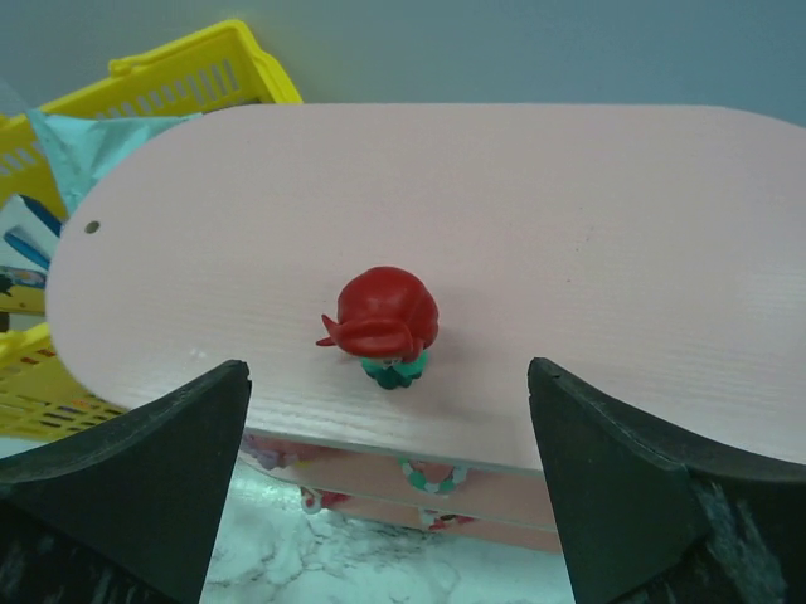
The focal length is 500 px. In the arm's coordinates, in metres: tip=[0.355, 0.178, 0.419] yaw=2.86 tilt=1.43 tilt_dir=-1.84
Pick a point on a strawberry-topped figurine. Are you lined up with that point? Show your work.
Strawberry-topped figurine: pixel (384, 326)
Going straight down, the gripper lands at: (407, 417)
Error right in the picture ≈ 0.001 m
Error up in the picture ≈ 0.012 m
Picture right, in the arm's axes = (cos(yaw), sin(yaw)) = (cos(2.86), sin(2.86)) = (-0.961, 0.278)
Picture up, in the arm's axes = (-sin(yaw), cos(yaw)) = (-0.278, -0.961)
Move = error right × picture right + error up × picture up = 0.001 × (-0.961, 0.278) + 0.012 × (-0.278, -0.961) = (-0.004, -0.011) m
New position = tip + move = (0.355, 0.178) + (-0.004, -0.011) = (0.351, 0.167) m
Length of the move = √((-0.004)² + (-0.011)²) = 0.012 m
Lined up (within 0.02 m)? 0.012 < 0.02, so yes
